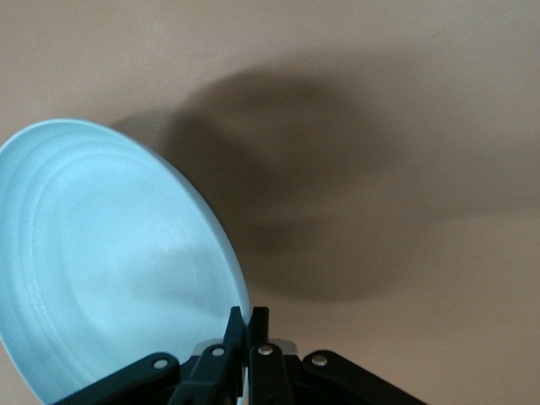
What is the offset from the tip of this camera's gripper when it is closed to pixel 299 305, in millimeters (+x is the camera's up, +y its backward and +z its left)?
(-29, -120, -35)

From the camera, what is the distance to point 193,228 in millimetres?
183

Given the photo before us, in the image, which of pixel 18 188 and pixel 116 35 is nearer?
pixel 18 188

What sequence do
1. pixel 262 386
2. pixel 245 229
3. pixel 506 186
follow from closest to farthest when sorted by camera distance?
pixel 262 386
pixel 506 186
pixel 245 229

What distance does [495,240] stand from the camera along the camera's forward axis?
0.209 m

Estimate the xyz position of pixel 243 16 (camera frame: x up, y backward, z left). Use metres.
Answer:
(0.116, -0.201, 0.018)

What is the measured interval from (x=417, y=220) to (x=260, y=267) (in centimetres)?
13.0

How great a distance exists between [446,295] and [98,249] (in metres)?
0.247

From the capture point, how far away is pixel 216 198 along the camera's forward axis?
0.859ft

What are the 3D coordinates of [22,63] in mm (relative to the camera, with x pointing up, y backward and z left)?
(114, -264, 204)

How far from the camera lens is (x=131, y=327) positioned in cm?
22.2

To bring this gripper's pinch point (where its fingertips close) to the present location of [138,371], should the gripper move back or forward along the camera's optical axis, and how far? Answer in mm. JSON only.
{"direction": "back", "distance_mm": 59}

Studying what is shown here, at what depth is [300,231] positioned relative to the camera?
9.88 inches

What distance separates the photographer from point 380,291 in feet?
0.829

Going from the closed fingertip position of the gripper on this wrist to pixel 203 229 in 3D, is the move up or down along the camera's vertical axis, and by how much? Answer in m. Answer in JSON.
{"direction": "up", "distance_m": 0.046}

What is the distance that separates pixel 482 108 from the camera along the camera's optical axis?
0.184 meters

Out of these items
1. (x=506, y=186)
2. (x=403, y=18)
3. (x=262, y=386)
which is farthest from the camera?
(x=506, y=186)

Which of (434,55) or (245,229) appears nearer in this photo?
(434,55)

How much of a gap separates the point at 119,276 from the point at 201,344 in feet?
0.285

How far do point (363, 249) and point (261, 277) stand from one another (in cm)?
9.0

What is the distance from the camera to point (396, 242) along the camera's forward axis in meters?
0.231

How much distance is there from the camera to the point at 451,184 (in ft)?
0.672

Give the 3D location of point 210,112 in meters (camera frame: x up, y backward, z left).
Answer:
(0.066, -0.235, 0.044)

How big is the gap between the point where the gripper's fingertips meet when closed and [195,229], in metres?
0.059

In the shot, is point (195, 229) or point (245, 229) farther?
point (245, 229)

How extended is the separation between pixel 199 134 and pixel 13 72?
17.2 centimetres

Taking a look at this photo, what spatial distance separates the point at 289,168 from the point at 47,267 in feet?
0.604
